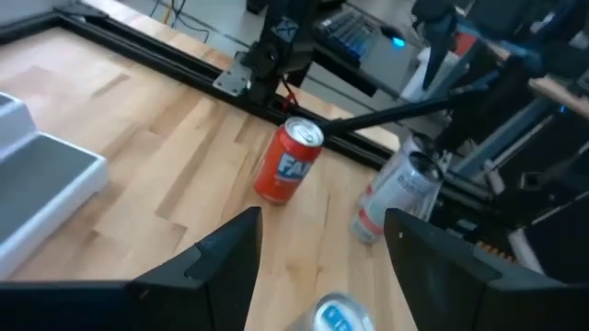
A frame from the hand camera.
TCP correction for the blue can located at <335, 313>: 1.8 cm right, 12.1 cm down
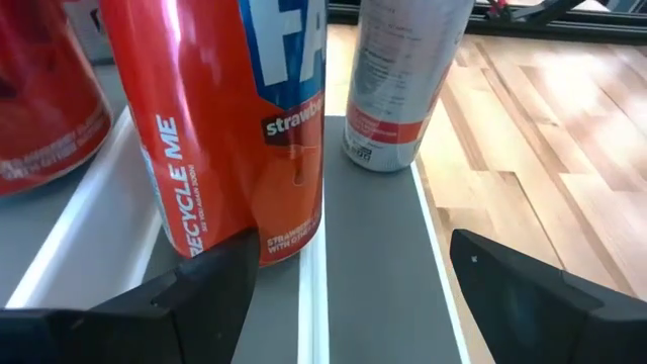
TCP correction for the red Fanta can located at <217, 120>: 3.8 cm left, 4.2 cm up
